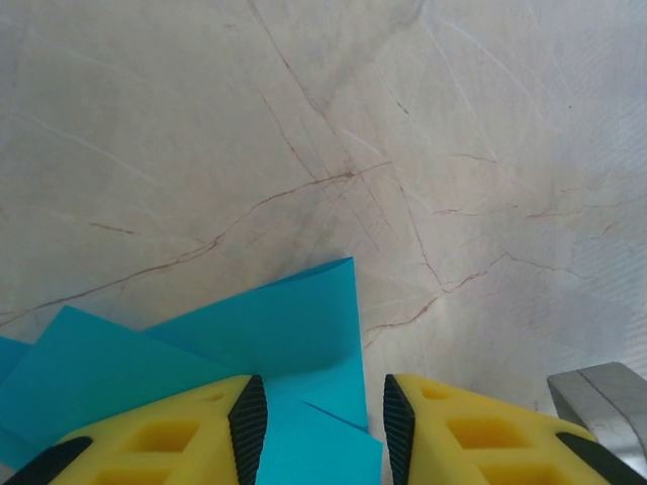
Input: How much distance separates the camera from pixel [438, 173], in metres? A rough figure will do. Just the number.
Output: 0.11
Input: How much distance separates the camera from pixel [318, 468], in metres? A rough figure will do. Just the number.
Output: 0.11
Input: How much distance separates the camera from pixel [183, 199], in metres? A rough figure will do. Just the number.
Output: 0.07
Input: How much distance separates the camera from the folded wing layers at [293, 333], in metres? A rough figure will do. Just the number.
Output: 0.09
